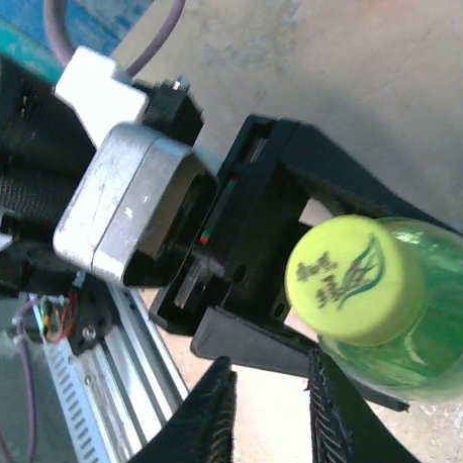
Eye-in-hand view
The sideways direction that takes the gripper toward the green bottle is right.
From the green bottle at [403, 300], the spot where the cap at [354, 282] is lies, in the camera's frame, 10 mm to the left, 4 mm up and 4 mm forward.
